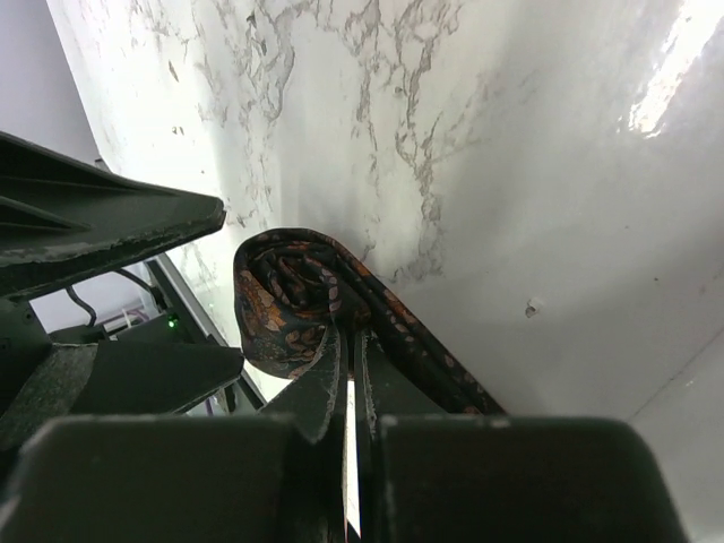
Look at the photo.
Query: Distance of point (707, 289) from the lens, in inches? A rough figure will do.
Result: 3in
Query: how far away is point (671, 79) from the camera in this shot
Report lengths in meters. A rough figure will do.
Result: 0.06m
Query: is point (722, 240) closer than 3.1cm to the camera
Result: no
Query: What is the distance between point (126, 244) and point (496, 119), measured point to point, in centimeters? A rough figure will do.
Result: 10cm
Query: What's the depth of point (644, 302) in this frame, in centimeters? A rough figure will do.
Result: 8cm
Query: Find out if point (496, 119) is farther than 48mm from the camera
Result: yes
